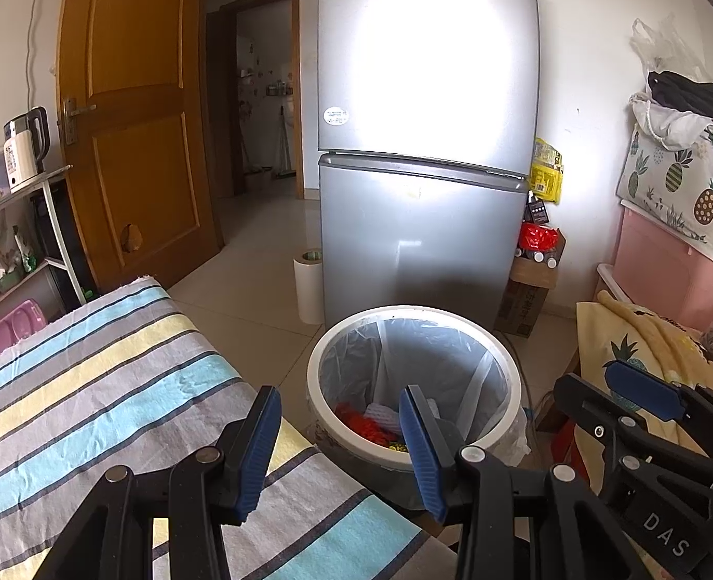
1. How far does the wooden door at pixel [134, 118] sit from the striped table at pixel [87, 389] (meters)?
approx. 1.250 m
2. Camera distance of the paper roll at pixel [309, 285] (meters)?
approx. 1.068 m
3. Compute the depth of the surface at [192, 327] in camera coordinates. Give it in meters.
approx. 0.335 m
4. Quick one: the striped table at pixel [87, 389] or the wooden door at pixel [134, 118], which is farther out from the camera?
the wooden door
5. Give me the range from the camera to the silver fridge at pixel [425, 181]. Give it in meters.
approx. 0.641 m
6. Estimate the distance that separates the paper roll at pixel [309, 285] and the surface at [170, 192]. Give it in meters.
approx. 0.855 m
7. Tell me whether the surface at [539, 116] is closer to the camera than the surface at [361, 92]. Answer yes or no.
no
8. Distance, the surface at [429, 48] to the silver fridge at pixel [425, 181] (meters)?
approx. 0.295 m
